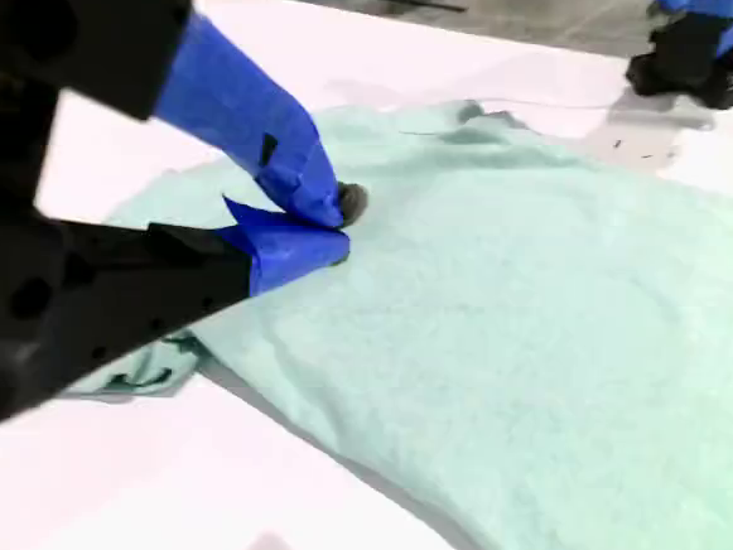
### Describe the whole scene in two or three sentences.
A black gripper with blue-wrapped fingertips reaches in from the left over a pale mint-green piece of fabric. The fabric is spread across a bright white surface, with some wrinkles and folds at its edges. Part of another black and blue object shows in the top right corner, and a grey area is visible along the top.

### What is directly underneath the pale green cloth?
A white surface

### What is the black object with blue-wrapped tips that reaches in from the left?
It is a robot gripper.

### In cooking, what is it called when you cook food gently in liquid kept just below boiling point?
Simmering

### What distance separates the tshirt at 527,315 from the spot at pixel 613,128?
About 5.2 inches

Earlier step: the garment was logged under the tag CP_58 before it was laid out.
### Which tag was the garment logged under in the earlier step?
CP_58

